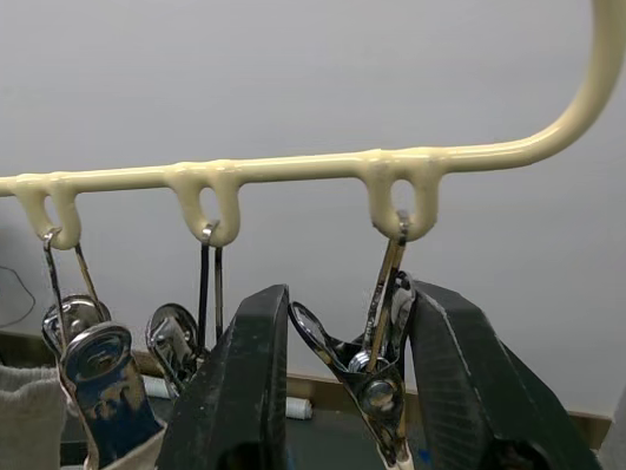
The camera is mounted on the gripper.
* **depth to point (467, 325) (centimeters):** 7.8
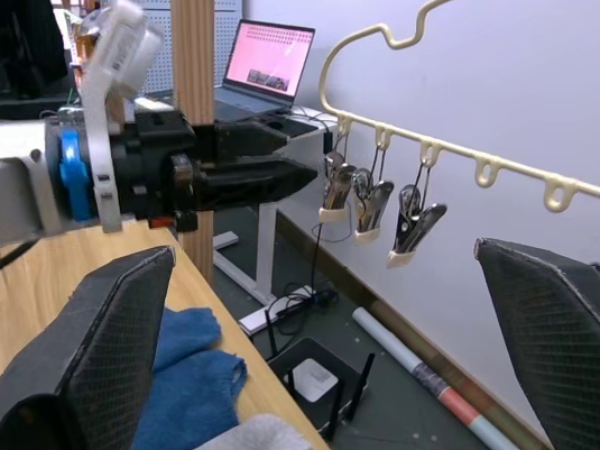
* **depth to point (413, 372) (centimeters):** 118.6
